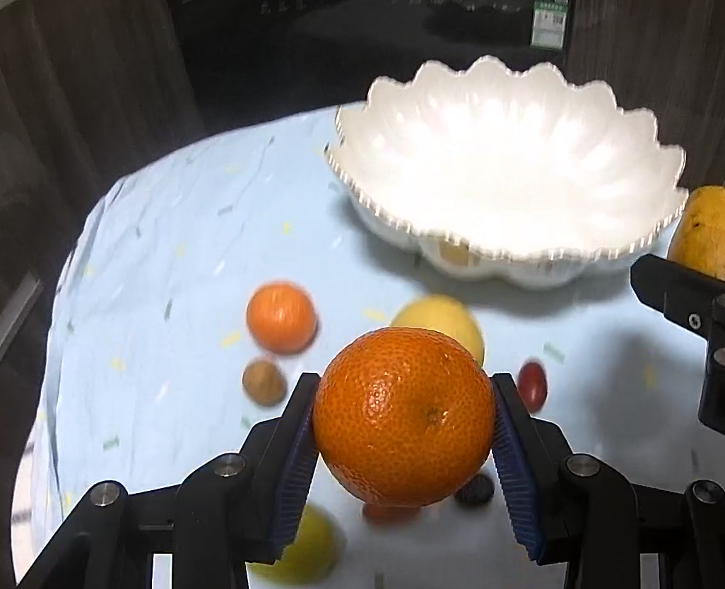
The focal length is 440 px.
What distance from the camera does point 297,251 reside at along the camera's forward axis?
13.14 inches

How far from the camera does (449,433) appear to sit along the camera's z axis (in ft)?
0.294

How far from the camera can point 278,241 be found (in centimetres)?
34.3

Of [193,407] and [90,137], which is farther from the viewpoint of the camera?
[90,137]

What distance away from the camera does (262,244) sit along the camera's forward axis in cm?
34.3

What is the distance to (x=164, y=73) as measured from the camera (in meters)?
0.608

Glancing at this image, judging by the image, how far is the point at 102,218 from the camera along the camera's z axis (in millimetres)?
388

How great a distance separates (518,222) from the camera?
0.317 m

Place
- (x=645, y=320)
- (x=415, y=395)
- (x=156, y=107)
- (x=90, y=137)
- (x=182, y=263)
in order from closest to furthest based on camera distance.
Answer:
(x=415, y=395) → (x=645, y=320) → (x=182, y=263) → (x=90, y=137) → (x=156, y=107)

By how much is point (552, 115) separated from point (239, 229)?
315 millimetres

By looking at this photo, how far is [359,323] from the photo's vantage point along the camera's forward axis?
28.5 cm

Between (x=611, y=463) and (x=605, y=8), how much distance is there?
1.696 ft

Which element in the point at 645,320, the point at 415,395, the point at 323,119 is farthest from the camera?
the point at 323,119

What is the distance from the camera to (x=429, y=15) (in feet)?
1.547

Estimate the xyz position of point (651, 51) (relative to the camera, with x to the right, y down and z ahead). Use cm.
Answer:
(37.2, -31.9, 40.8)

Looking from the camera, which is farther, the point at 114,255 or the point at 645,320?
the point at 114,255

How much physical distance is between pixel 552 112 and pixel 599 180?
0.090 meters

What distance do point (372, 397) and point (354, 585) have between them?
0.496 feet

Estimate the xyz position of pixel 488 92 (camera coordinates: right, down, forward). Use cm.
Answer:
(12.4, -20.4, 38.8)

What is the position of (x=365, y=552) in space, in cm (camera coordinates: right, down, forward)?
(-0.1, 13.1, 19.3)

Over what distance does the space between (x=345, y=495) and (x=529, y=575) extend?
106 mm

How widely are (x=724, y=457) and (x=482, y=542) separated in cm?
15.8

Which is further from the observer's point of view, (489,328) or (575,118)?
(575,118)
